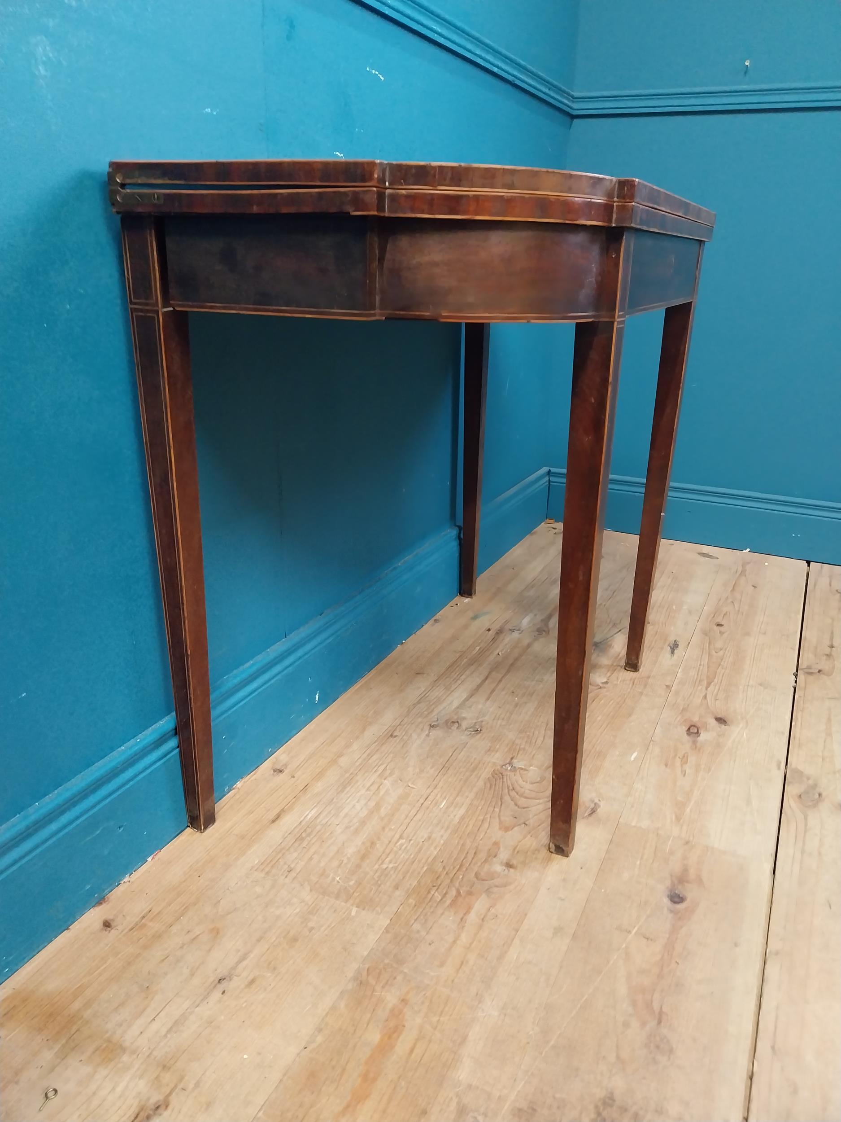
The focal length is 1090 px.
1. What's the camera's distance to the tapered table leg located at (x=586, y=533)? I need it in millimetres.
1363 millimetres
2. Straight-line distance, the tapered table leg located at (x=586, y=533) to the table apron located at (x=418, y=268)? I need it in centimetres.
39.3 centimetres
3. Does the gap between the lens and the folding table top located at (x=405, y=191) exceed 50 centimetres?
yes
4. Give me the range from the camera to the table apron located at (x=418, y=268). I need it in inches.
46.8 inches
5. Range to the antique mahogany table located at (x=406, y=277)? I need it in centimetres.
119.1 centimetres
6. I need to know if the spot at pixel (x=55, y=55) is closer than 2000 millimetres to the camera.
yes
